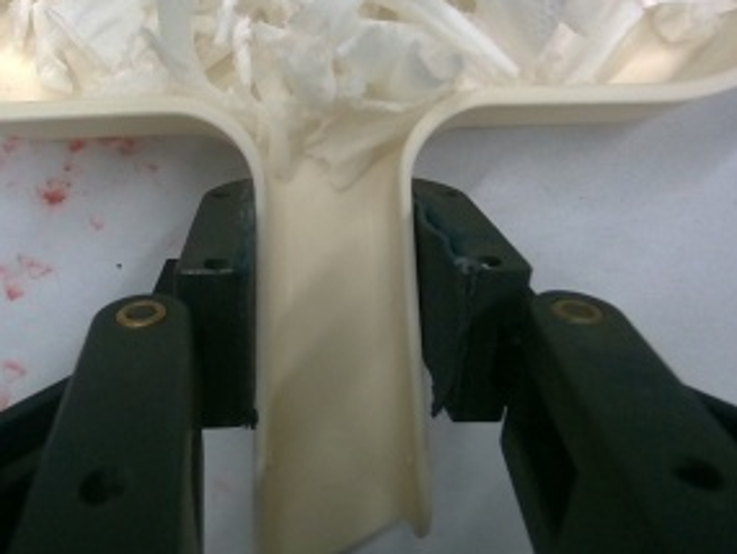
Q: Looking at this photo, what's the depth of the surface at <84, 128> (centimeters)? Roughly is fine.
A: Depth: 9 centimeters.
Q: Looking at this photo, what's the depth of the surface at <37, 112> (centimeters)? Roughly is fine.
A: Depth: 8 centimeters.
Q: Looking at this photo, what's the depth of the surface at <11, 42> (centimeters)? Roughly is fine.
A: Depth: 10 centimeters.
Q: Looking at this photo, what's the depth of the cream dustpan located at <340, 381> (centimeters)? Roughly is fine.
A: Depth: 10 centimeters.
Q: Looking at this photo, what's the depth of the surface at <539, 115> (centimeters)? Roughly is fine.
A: Depth: 10 centimeters.
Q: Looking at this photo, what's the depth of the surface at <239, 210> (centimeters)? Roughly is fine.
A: Depth: 9 centimeters.
